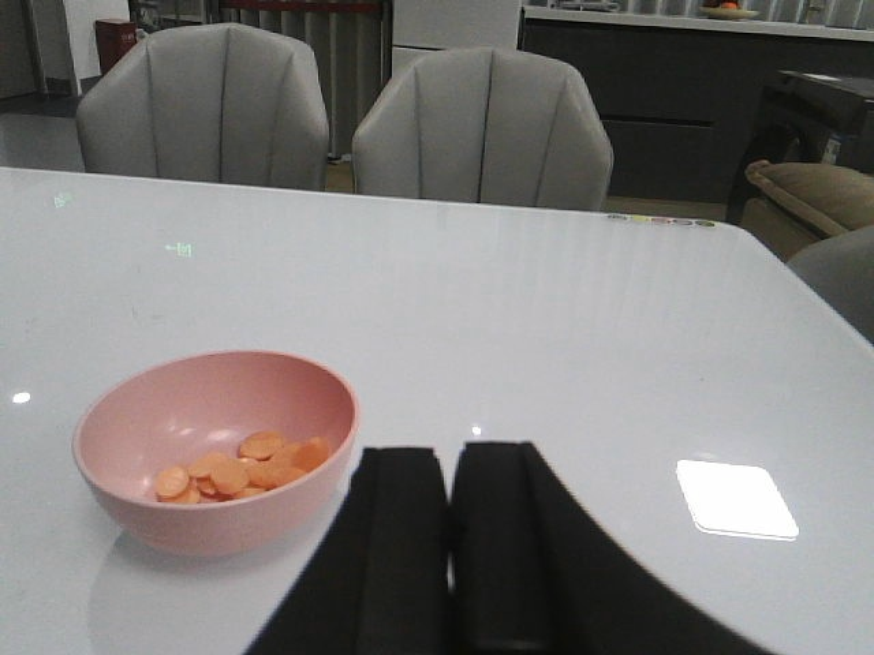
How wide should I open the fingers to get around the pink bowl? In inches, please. 4.9
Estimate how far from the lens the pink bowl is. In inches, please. 14.9
